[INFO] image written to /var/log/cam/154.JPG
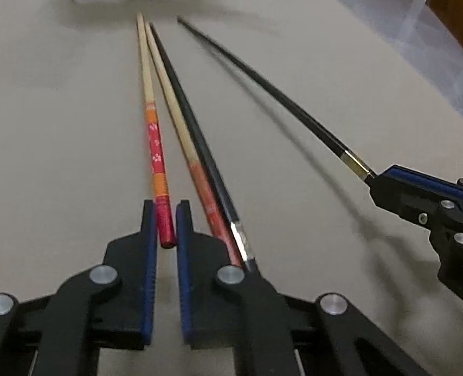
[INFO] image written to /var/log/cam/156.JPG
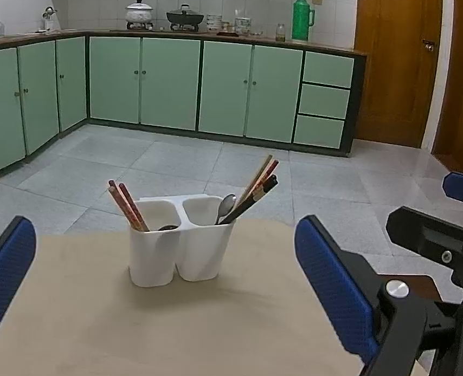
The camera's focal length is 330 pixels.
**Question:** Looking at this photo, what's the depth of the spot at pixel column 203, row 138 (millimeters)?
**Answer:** approx. 2534 mm

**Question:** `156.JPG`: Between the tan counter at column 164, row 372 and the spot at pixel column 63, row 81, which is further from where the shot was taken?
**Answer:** the spot at pixel column 63, row 81

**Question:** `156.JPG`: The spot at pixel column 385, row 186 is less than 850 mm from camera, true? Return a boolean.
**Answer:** false

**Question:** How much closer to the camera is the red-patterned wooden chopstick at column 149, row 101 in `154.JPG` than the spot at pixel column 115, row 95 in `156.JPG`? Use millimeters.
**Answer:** 2258 mm

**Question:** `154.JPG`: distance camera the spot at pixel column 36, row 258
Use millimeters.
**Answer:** approx. 135 mm

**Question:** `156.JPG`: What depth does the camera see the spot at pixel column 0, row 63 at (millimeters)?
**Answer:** approx. 1373 mm

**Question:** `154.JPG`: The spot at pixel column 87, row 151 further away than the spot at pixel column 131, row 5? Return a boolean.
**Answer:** false

